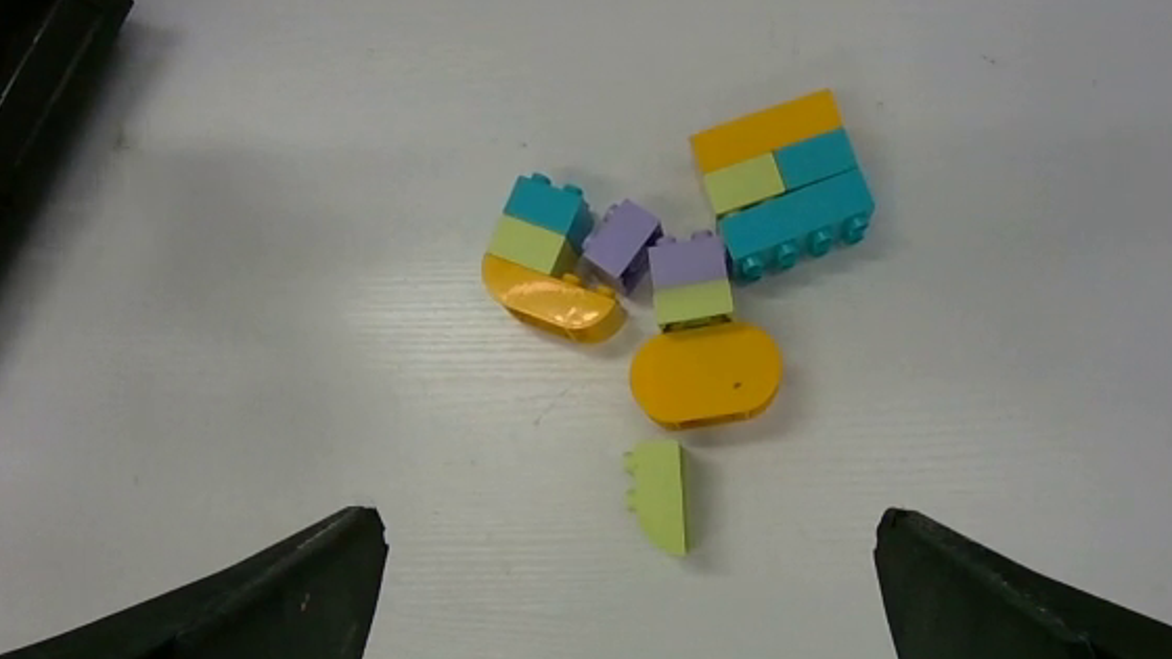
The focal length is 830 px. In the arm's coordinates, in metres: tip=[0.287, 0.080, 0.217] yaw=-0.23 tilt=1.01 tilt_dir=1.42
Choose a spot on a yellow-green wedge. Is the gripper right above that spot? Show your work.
Yellow-green wedge: pixel (664, 494)
Going straight down, the gripper lands at: (695, 530)
Gap right in the picture ≈ -0.011 m
Gap up in the picture ≈ 0.014 m
Picture right, in the arm's axes = (cos(yaw), sin(yaw)) = (cos(-0.23), sin(-0.23)) = (0.974, -0.228)
Picture up, in the arm's axes = (-sin(yaw), cos(yaw)) = (0.228, 0.974)
Move = gap right * picture right + gap up * picture up = -0.011 * (0.974, -0.228) + 0.014 * (0.228, 0.974) = (-0.008, 0.016) m
New position = tip + move = (0.287, 0.080) + (-0.008, 0.016) = (0.279, 0.096) m
Distance to move = sqrt((-0.008)^2 + 0.016^2) = 0.018 m
Lined up (within 0.02 m)? 0.018 < 0.02, so yes
